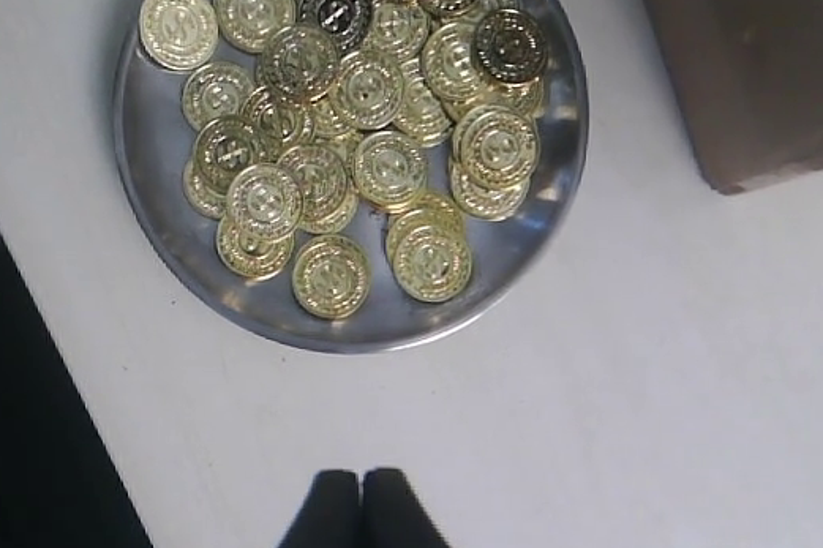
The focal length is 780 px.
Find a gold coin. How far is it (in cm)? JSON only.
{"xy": [177, 26], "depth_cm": 33.3}
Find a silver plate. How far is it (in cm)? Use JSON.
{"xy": [154, 133], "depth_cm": 33.8}
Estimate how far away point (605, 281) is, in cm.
34.6
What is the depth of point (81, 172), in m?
0.339
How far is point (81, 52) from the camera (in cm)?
33.9
